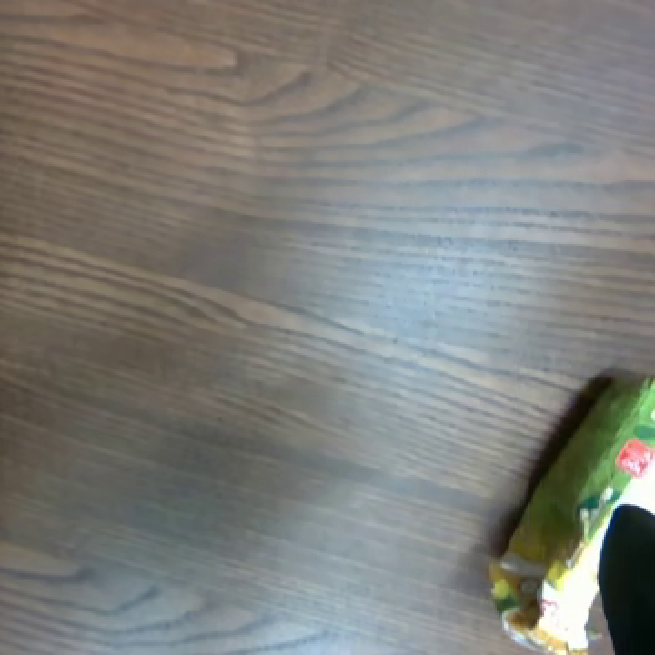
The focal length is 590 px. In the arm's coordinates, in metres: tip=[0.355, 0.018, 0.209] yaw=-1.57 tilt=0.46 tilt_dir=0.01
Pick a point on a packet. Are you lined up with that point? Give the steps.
Packet: at (650, 448)
Spot straight below the gripper: (282, 394)
Offset right in the picture: about 0.166 m
Offset up in the picture: about -0.018 m
Picture right, in the arm's axes = (cos(yaw), sin(yaw)) = (cos(-1.57), sin(-1.57)) = (0.001, -1.000)
Picture up, in the arm's axes = (-sin(yaw), cos(yaw)) = (1.000, 0.001)
Move = offset right * picture right + offset up * picture up = 0.166 * (0.001, -1.000) + (-0.018) * (1.000, 0.001) = (-0.018, -0.166) m
Goal = tip + move = (0.355, 0.018) + (-0.018, -0.166) = (0.337, -0.148) m
Length of the move = sqrt((-0.018)^2 + (-0.166)^2) = 0.167 m
Lined up (within 0.02 m)? 0.167 >= 0.02, so no
